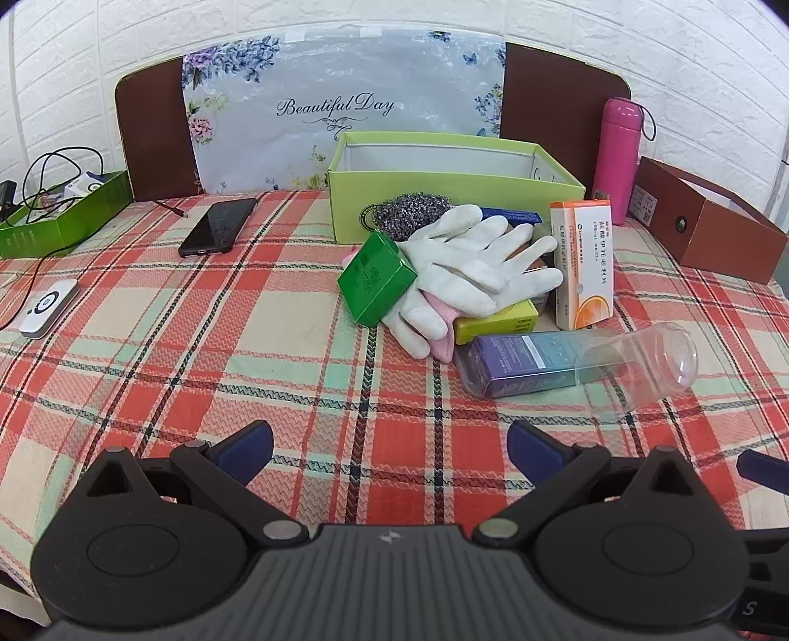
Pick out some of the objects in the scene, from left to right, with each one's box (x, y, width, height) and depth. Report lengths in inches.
1. black smartphone: [179, 198, 78, 59], 16.3 in
2. green box: [328, 132, 257, 112], 18.7 in
3. green box: [338, 231, 79, 96], 11.4 in
4. white glove: [397, 205, 110, 113], 11.1 in
5. yellow box: [454, 300, 84, 45], 10.3 in
6. white glove: [478, 224, 85, 89], 10.6 in
7. yellow box: [551, 200, 62, 130], 11.1 in
8. pink bottle: [592, 98, 52, 127], 14.8 in

